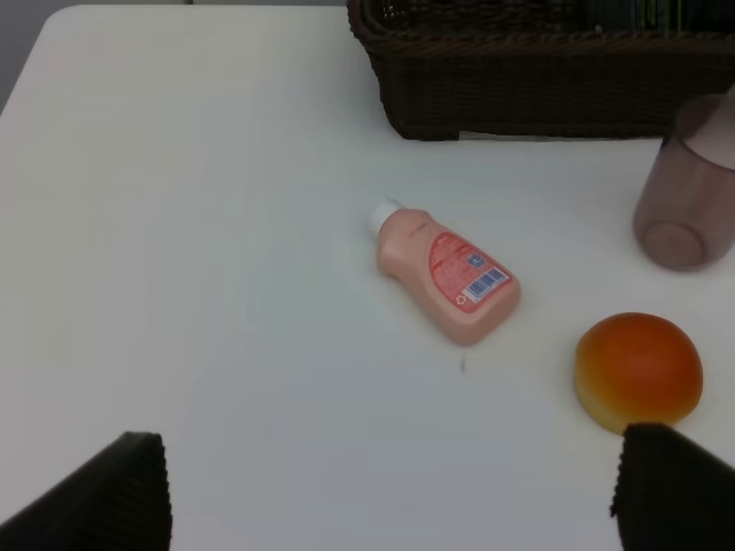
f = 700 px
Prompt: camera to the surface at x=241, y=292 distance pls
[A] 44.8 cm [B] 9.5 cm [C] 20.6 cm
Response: [A]

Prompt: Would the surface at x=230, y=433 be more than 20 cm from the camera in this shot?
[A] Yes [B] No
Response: [A]

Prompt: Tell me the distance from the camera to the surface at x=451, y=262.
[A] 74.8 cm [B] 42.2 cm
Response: [B]

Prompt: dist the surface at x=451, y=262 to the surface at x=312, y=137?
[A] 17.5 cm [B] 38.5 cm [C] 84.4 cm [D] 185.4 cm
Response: [A]

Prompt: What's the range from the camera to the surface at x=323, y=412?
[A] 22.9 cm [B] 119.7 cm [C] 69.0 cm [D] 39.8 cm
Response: [D]

